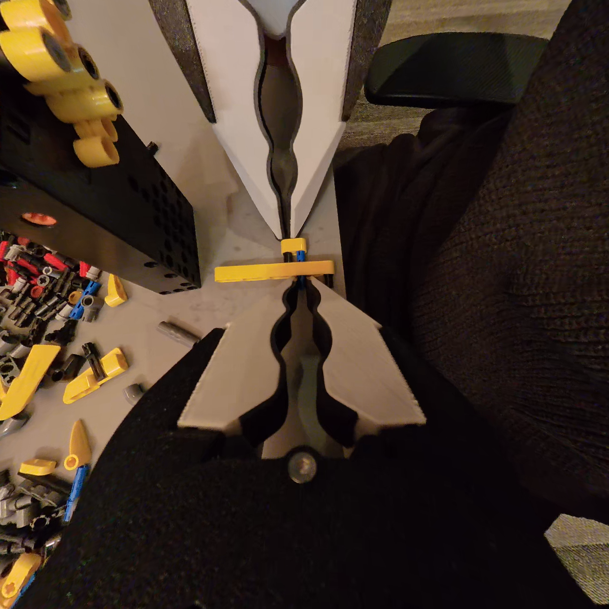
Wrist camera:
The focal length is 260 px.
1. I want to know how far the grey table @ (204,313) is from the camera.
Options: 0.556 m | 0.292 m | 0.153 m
0.153 m
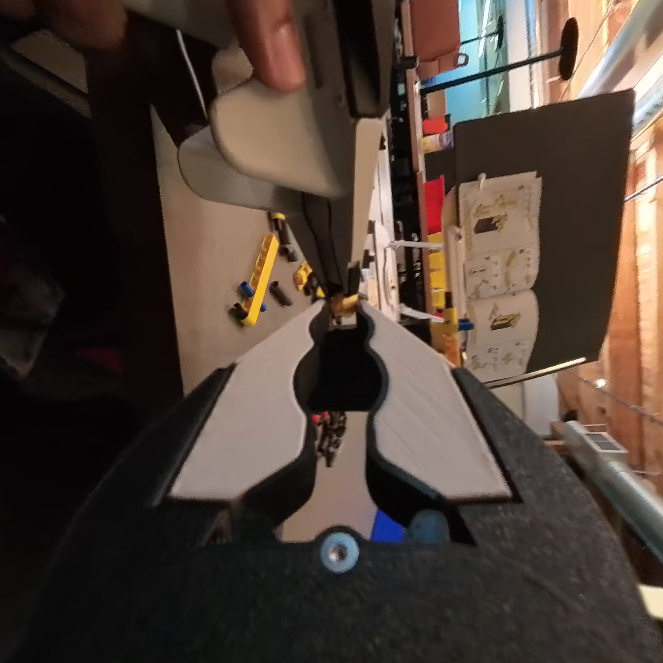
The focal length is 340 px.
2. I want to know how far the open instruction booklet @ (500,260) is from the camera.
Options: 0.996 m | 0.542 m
0.542 m
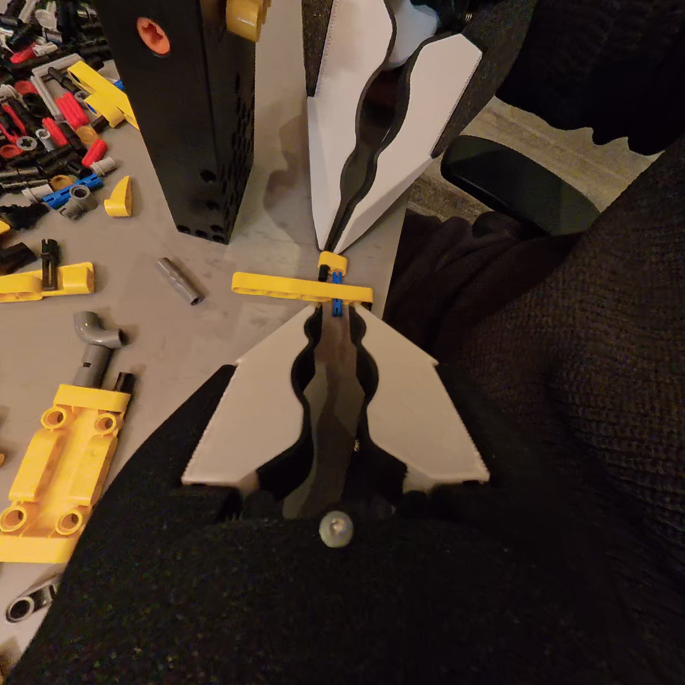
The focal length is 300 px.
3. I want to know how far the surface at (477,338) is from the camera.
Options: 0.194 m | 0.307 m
0.194 m
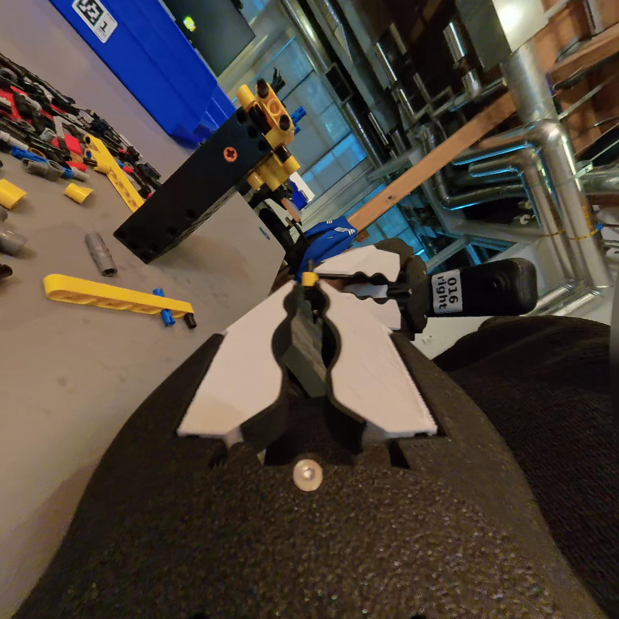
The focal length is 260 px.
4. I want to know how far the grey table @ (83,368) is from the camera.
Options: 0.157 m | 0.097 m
0.097 m
